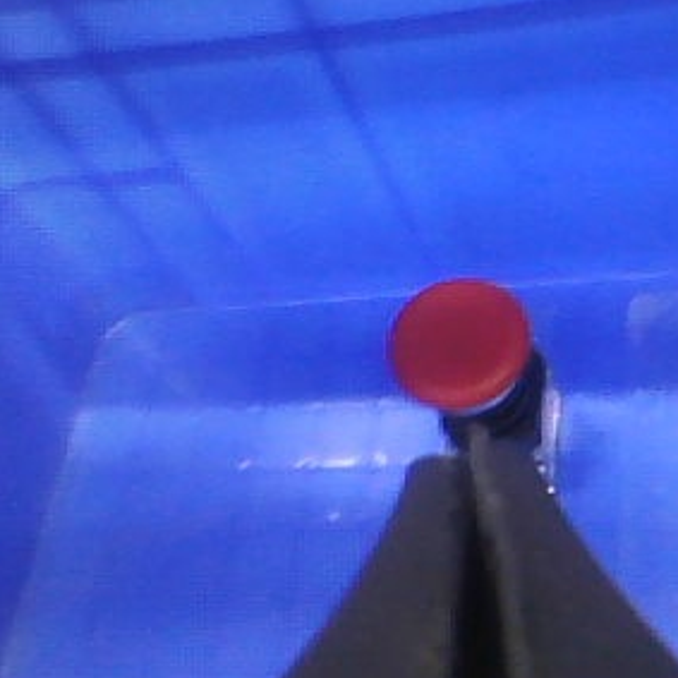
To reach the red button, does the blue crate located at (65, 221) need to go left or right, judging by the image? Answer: right
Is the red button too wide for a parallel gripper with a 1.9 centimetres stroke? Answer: yes
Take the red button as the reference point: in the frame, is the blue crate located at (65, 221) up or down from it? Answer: up
